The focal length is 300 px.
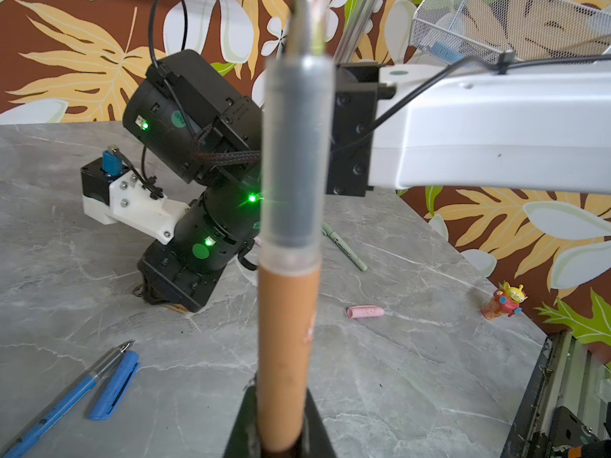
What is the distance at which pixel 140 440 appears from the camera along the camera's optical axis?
0.238m

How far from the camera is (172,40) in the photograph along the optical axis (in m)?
0.489

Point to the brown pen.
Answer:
(290,324)

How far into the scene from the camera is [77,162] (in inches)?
15.80

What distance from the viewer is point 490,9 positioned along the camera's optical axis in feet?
1.927

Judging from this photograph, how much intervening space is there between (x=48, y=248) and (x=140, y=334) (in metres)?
0.145

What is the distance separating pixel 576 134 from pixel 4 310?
44.2cm

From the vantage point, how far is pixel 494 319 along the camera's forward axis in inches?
22.04

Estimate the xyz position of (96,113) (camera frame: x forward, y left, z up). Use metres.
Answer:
(0.473, 0.356, 0.183)

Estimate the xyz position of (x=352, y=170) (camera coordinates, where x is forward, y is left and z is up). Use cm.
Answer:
(17.3, -2.5, 3.1)

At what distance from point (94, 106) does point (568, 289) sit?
2.979 ft

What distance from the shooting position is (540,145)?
0.161 metres

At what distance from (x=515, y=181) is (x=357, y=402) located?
0.923 feet

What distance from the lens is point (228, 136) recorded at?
191 mm

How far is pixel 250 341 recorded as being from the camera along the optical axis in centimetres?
34.0

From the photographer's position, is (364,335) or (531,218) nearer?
(364,335)

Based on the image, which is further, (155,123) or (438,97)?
(155,123)

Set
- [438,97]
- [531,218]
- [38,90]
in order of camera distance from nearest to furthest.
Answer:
[438,97]
[38,90]
[531,218]
